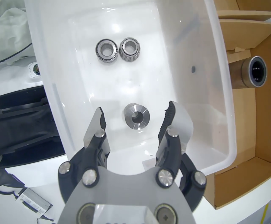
How far is the bin seen at 220,70 away from the silver bushing seen at 137,121? (in cm) A rough figure will do. Answer in JSON. -> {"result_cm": 12}
Which has the larger distance to the camera, pixel 105,22 or the silver bushing seen at 137,121? Answer in JSON. -> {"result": "pixel 105,22"}
Is it pixel 147,5 or the bin seen at 220,70 that's farther from the camera? Answer in JSON. -> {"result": "pixel 147,5"}
I'd like to know which is nearer the camera: pixel 36,200 or pixel 97,125. Answer in JSON. -> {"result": "pixel 97,125"}
how far away is pixel 220,181 from pixel 97,125
(in cm) A rough figure will do. Answer in JSON. -> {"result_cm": 31}
